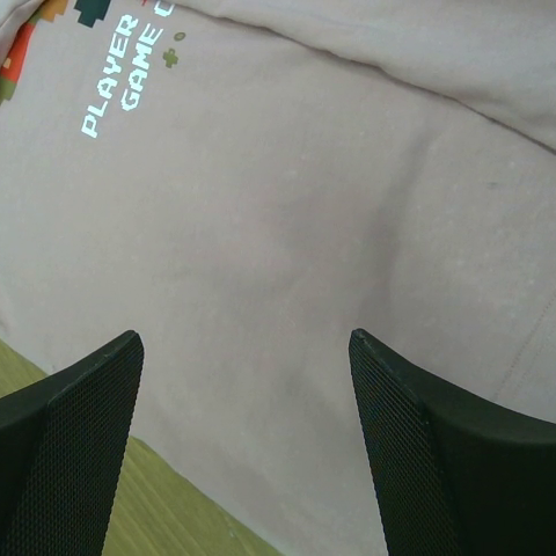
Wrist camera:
the dusty-pink t-shirt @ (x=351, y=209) side-to-side offset from the jaws: right: 54mm
axial distance tip to the white text: 188mm
the white text left/right of gripper: left
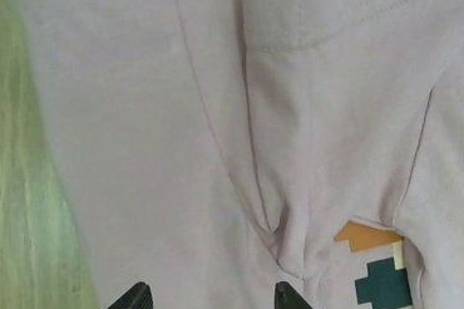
the spread dusty-pink cloth t-shirt @ (x=139, y=112) side-to-side offset from the jaws: left: 32mm
axial distance tip to the spread dusty-pink cloth t-shirt @ (x=139, y=112): 92mm
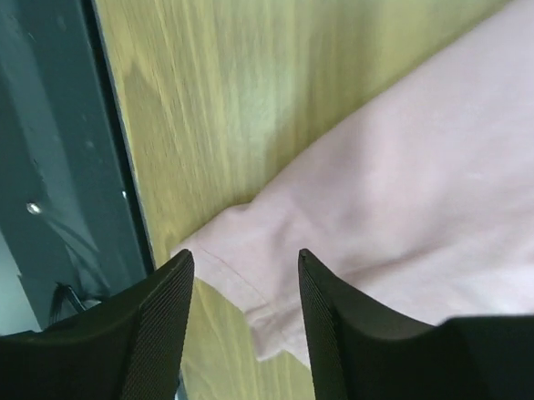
the shirt @ (x=420, y=189) side-to-side offset from the jaws: right: 89mm
axial distance tip to the shirt @ (x=420, y=189): 43mm
